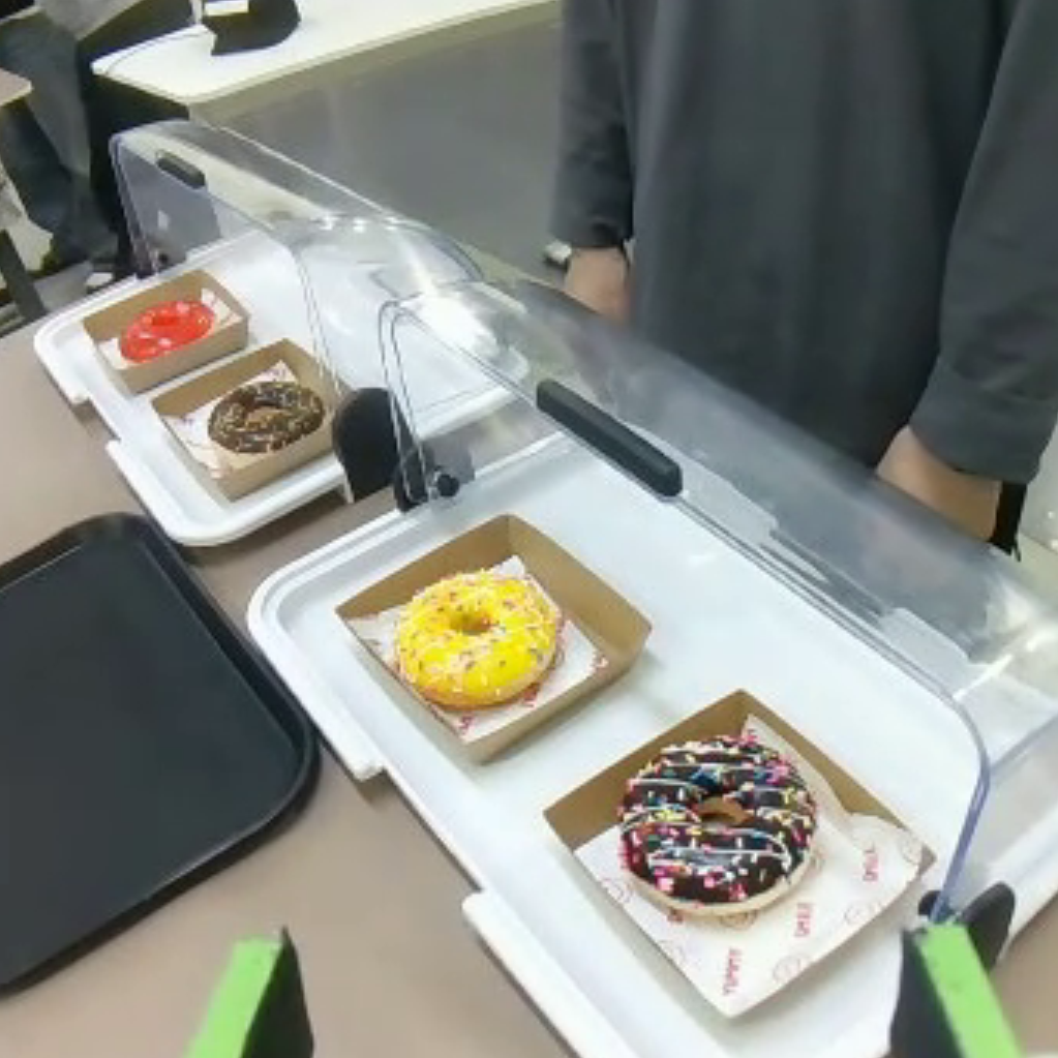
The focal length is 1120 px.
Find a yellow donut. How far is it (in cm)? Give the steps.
Position in the image: (476, 634)
Opposite edges: (395, 640), (556, 640)
Span in the image = 556 - 395 = 161 px
True span ≈ 9.0 cm
Distance from the camera = focal length × true span / span in the image = 1120 × 9.0 / 161 = 62.6 cm
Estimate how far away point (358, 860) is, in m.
0.56
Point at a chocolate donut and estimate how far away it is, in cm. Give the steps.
Position in the image: (718, 817)
Opposite edges: (622, 823), (814, 823)
Span in the image = 814 - 622 = 192 px
True span ≈ 8.9 cm
Distance from the camera = focal length × true span / span in the image = 1120 × 8.9 / 192 = 51.9 cm
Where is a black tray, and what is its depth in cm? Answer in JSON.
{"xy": [76, 739], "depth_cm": 63.7}
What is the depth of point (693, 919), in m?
0.49
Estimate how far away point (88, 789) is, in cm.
60.9
